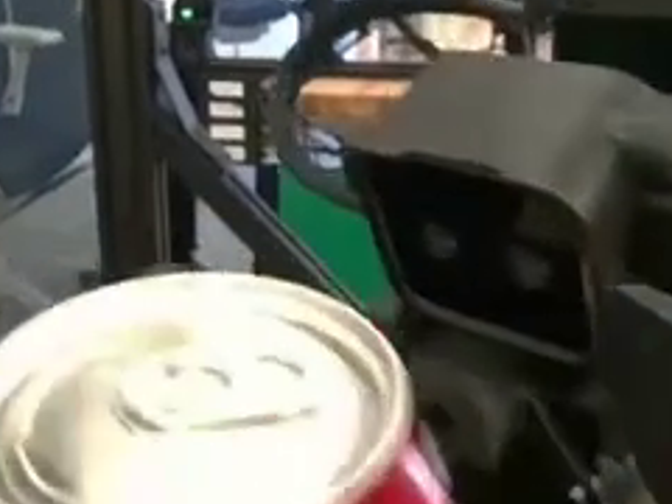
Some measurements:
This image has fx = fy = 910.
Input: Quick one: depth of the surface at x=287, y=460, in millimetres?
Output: 98 millimetres
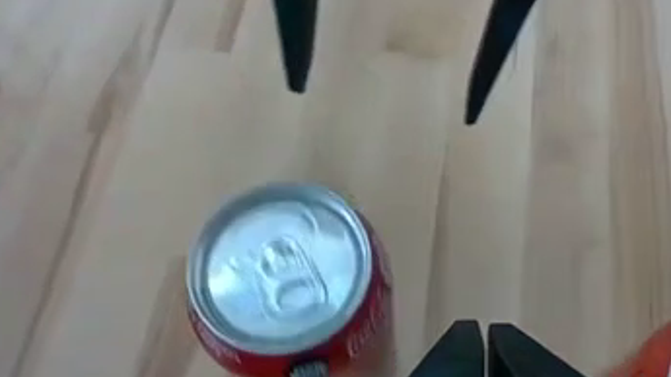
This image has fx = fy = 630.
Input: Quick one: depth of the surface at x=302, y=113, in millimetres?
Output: 358 millimetres
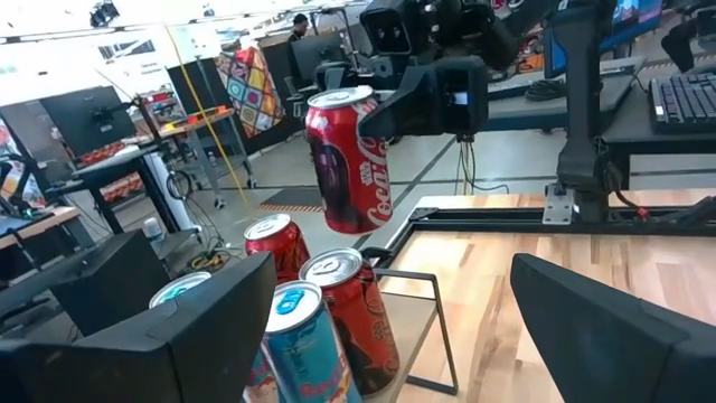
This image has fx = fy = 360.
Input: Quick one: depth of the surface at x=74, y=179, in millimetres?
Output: 2751 millimetres
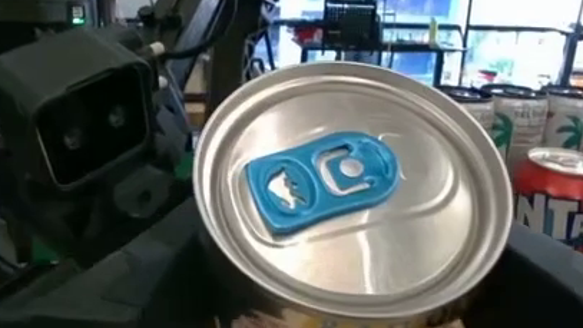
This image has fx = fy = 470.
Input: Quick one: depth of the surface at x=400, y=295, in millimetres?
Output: 77 millimetres
